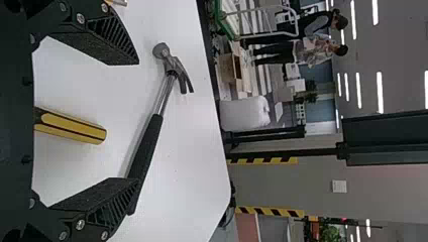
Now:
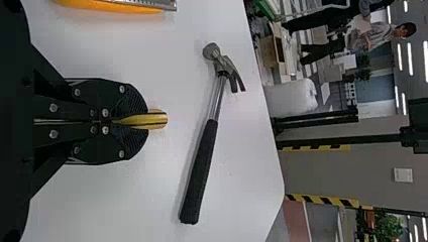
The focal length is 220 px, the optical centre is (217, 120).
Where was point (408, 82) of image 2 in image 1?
[346, 106]
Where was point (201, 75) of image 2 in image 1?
[149, 71]
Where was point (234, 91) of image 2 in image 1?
[183, 92]
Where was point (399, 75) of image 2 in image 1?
[339, 100]
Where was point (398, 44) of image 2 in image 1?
[338, 74]
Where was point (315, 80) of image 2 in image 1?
[269, 99]
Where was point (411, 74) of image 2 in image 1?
[347, 100]
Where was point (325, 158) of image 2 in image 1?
[275, 171]
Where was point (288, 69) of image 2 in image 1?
[245, 86]
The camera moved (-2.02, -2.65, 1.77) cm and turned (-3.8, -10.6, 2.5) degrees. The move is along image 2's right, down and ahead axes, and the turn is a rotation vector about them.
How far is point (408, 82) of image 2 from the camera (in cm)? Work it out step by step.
Match in image 1: (346, 106)
Lens distortion: small
With the camera's turn undone = (346, 106) rotated by (3.8, 10.6, -2.5) degrees = (408, 81)
Parallax in y = 81 - 82 = -1 px, too small to triangulate
Estimated depth ≈ 857.3 cm
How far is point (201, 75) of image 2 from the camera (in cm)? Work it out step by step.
Match in image 1: (149, 71)
Lens distortion: small
With the camera's turn undone = (149, 71) rotated by (3.8, 10.6, -2.5) degrees = (189, 60)
Parallax in y = 60 - 75 = -15 px
Pixels from centre = 60 - 120 = -60 px
Depth = (focal length · move down - pixels from centre · move ahead) / parallax = (220 · (-2.65) - (-60) · 1.77) / (-15) = (-583 - (-106.2)) / (-15) = -476.8 / (-15) = 31.8 cm
